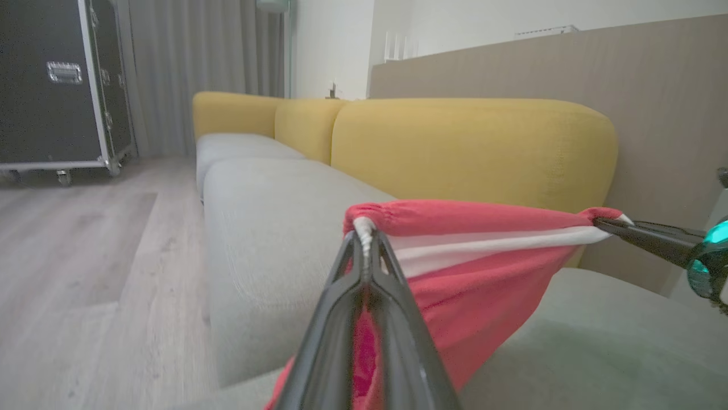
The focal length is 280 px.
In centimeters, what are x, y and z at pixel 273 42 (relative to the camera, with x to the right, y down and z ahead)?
(-96.7, -186.7, 292.2)

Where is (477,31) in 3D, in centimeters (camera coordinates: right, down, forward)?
(54.0, -89.1, 130.2)

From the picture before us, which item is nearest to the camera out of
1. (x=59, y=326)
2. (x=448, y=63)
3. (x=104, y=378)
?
(x=104, y=378)

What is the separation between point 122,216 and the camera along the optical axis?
1.358 m

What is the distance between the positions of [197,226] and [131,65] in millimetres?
2182

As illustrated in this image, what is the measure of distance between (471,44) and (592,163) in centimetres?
103.9

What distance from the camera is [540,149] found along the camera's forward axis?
587 mm

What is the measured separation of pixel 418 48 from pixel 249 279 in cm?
171.5

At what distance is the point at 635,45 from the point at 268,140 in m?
1.941

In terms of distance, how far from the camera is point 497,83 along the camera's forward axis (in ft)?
3.206

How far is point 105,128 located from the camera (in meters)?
1.683

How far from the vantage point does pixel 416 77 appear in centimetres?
132.1

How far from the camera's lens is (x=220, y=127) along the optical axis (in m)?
2.207

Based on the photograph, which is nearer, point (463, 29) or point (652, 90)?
point (652, 90)

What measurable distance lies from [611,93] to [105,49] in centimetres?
276.3

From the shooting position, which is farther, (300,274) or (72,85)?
(72,85)

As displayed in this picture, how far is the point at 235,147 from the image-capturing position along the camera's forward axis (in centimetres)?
154.2

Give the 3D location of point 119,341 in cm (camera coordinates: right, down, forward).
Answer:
(-62.1, 31.4, 67.5)

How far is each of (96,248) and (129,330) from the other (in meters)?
0.579

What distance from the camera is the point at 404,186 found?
95.9 cm

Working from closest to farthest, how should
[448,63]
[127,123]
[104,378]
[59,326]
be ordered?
[104,378] → [59,326] → [448,63] → [127,123]

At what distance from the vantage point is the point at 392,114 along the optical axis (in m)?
1.033

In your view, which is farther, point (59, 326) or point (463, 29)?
point (463, 29)
